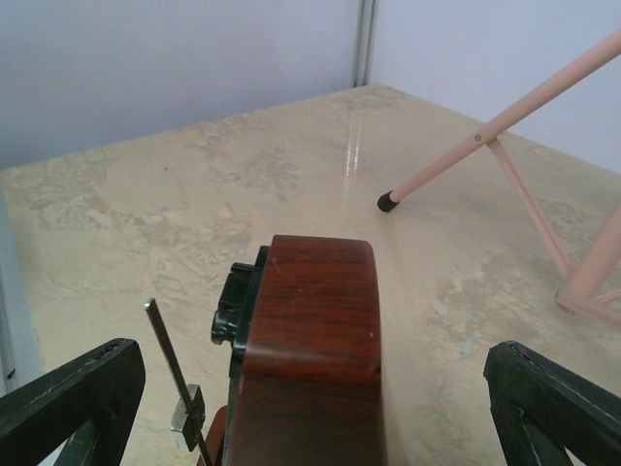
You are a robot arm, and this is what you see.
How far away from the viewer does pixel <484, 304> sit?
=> 33.7 cm
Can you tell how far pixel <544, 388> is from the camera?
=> 7.2 cm
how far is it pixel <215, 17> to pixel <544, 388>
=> 68.6 cm
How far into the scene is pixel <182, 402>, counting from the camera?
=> 11.3 cm
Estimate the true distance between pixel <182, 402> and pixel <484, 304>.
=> 29.6 cm
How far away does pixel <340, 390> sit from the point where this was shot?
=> 6.9 cm
